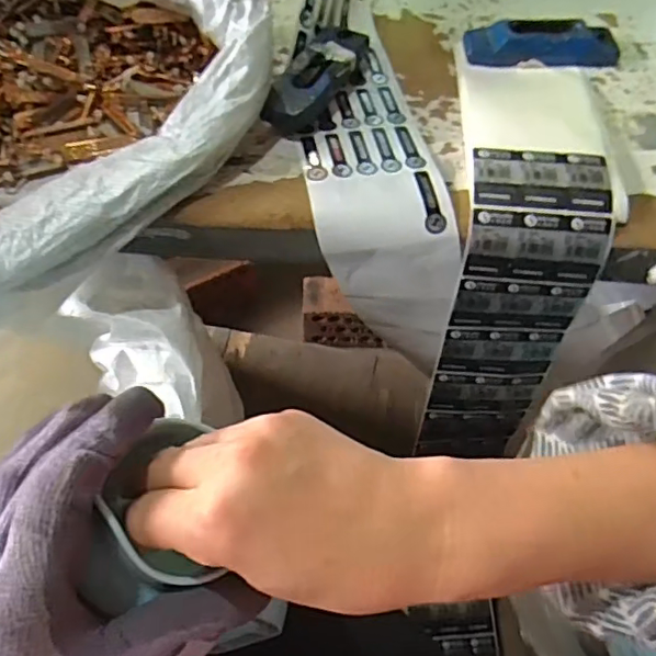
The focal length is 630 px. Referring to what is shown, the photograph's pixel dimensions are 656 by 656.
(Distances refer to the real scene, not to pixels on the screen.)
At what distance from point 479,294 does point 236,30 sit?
273 millimetres

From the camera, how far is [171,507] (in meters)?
0.213

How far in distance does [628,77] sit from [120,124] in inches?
17.50

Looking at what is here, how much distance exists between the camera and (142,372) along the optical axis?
508mm

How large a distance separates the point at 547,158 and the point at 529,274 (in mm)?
89

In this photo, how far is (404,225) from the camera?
1.498 feet

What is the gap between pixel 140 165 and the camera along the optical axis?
43.4cm

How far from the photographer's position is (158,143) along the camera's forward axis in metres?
0.453

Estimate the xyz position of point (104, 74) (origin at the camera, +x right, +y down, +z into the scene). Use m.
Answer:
(-0.185, -0.210, 0.518)

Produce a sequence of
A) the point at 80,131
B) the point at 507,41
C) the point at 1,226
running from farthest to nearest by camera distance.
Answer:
the point at 507,41 > the point at 80,131 > the point at 1,226

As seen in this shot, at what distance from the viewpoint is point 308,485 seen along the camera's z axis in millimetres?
206

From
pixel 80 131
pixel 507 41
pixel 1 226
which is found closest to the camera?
pixel 1 226

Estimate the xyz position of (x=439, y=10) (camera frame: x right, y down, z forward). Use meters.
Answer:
(0.112, -0.318, 0.627)

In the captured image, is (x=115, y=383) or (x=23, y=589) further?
(x=115, y=383)

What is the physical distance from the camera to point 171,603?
0.229m

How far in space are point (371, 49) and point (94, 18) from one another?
0.797 ft

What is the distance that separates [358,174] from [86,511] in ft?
1.088

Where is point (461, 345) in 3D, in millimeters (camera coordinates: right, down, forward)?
(113, 14, 533)

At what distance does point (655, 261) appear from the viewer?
46.3 cm

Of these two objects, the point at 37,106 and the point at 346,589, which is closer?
the point at 346,589

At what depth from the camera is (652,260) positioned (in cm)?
46.4

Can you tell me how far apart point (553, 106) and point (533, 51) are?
0.076 meters

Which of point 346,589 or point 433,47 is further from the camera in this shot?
point 433,47
